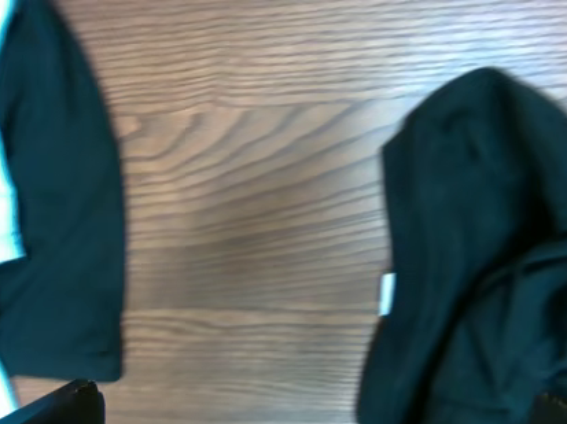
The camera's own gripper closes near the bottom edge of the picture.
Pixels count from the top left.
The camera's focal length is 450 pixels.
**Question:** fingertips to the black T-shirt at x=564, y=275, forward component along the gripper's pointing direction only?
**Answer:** about 14.1 centimetres

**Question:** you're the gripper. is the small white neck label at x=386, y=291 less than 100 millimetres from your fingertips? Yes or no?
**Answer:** no

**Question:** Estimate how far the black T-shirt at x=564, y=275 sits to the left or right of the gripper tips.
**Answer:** right 13.5 centimetres

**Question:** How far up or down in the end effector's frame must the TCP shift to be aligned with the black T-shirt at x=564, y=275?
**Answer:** down 4.8 centimetres

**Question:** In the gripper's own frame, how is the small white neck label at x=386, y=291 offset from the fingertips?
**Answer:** right 4.2 centimetres, down 7.2 centimetres and forward 16.3 centimetres

